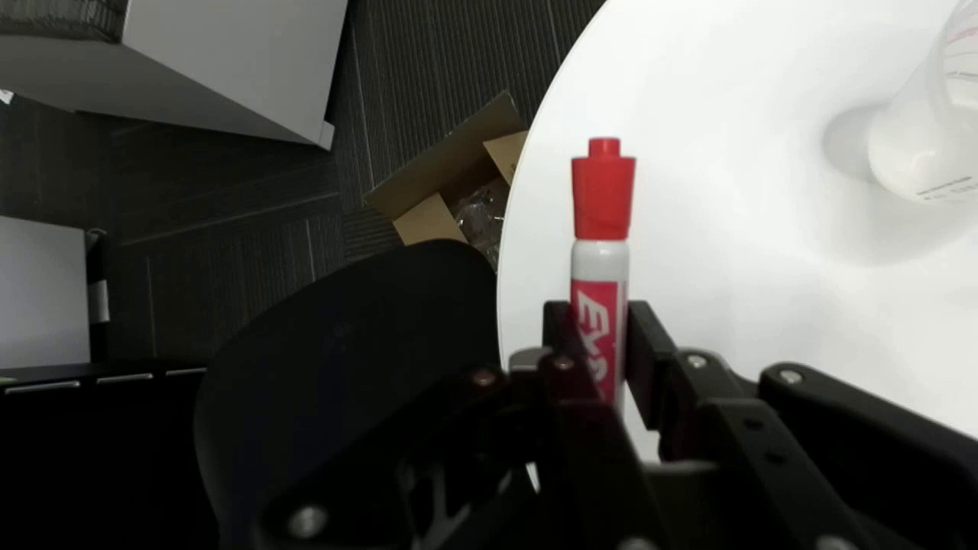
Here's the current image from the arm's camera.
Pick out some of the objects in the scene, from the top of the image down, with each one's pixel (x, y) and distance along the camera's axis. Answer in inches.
- white cabinet: [263, 68], 38.8 in
- clear plastic cup: [923, 145], 10.8 in
- cardboard box: [421, 199], 39.1 in
- white cabinet: [44, 312], 46.2 in
- black chair: [324, 366], 26.6 in

